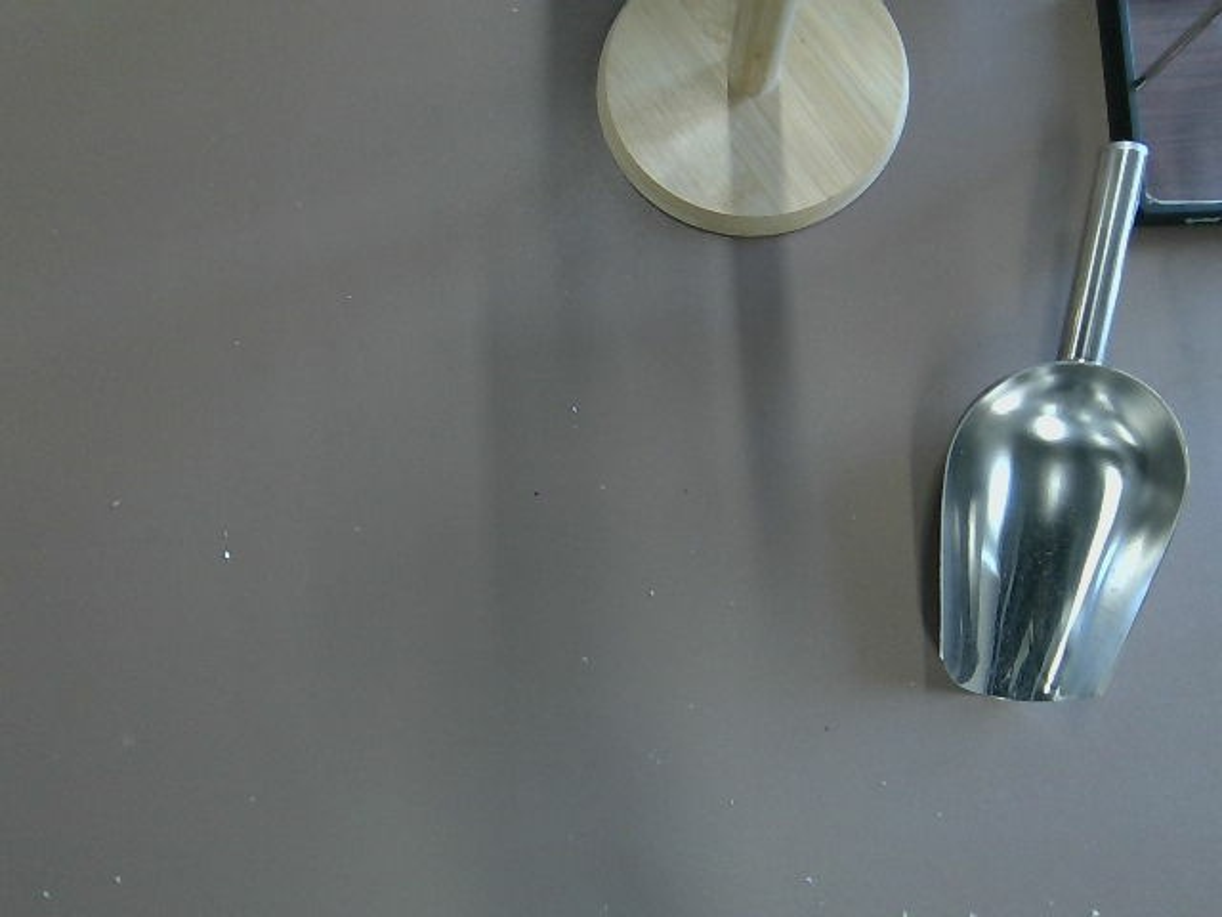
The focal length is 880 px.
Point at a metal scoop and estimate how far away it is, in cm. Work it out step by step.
Pixel: (1066, 463)
Edge pixels: (984, 393), (1187, 461)
Size in the image = sqrt((1187 - 984)^2 + (461 - 393)^2) = 214 px
Physical size: about 8.5 cm
Distance = focal length * physical size / size in the image = 880 * 8.5 / 214 = 35.0 cm
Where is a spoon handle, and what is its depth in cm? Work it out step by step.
Pixel: (1121, 161)
Edge pixels: (1079, 359), (1127, 141)
Size in the image = sqrt((1127 - 1079)^2 + (359 - 141)^2) = 223 px
Physical size: about 9.2 cm
Distance = focal length * physical size / size in the image = 880 * 9.2 / 223 = 36.3 cm
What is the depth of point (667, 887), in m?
0.387
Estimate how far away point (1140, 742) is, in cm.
38.5
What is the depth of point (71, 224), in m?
0.444
